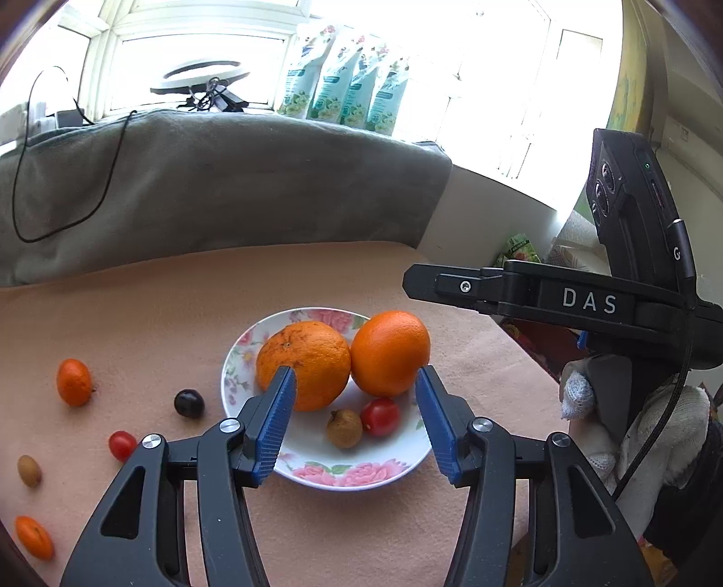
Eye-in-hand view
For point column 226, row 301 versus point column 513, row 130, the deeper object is point column 513, row 130.
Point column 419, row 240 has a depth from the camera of 51.7 cm.
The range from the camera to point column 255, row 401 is 9.1 cm.
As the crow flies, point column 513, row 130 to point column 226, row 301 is 199.4 cm.
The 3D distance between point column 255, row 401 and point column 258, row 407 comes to 0.5 cm.
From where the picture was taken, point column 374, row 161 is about 36.1 cm away.
